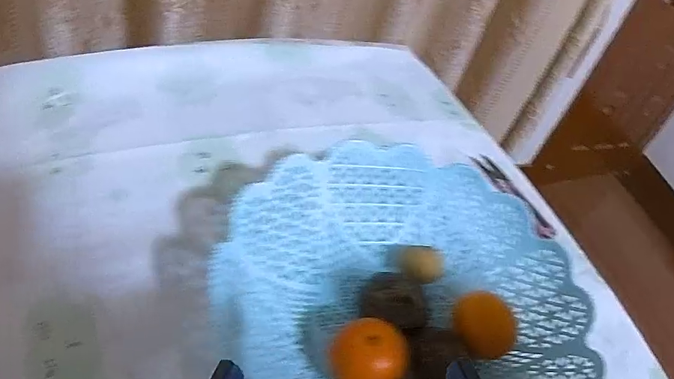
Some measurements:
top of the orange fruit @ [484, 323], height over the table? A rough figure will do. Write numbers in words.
four centimetres

